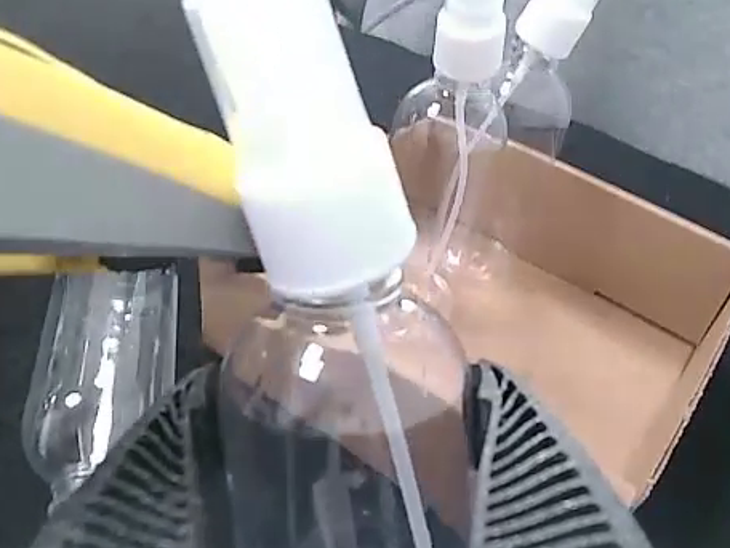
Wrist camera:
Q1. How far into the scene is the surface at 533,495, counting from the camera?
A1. 9.1 cm

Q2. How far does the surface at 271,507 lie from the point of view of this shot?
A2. 11.1 cm

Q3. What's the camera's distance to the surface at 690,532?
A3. 23.7 cm

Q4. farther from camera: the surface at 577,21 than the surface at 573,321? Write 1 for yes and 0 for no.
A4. 0

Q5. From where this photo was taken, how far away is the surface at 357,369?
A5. 10.4 cm

